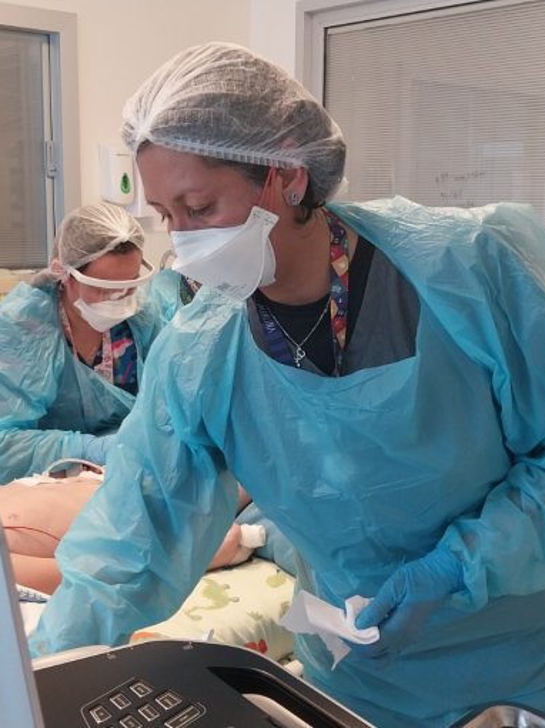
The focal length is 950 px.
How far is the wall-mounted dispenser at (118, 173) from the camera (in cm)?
355.5
